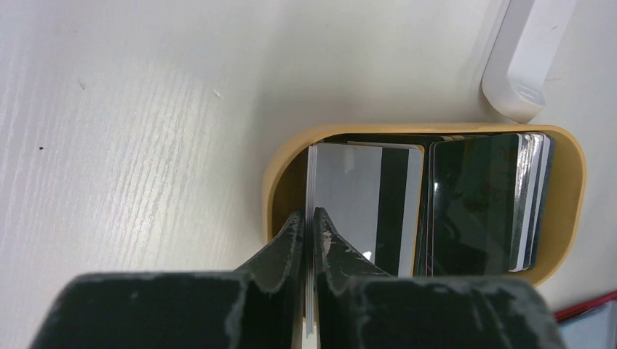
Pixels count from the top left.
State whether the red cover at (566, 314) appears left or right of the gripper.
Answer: Right
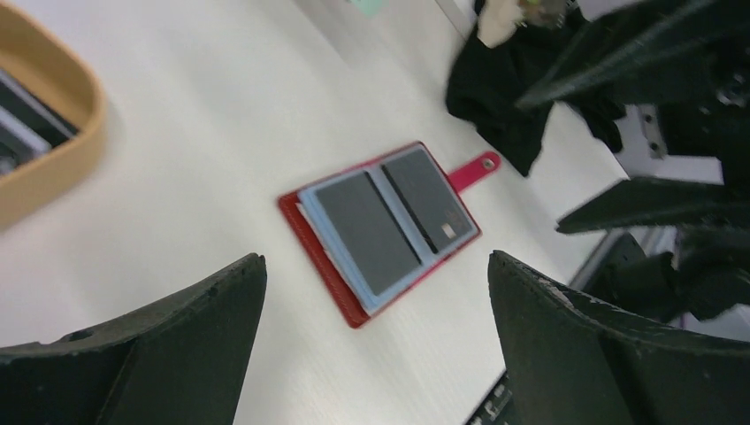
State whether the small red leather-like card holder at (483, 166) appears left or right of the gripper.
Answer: Right
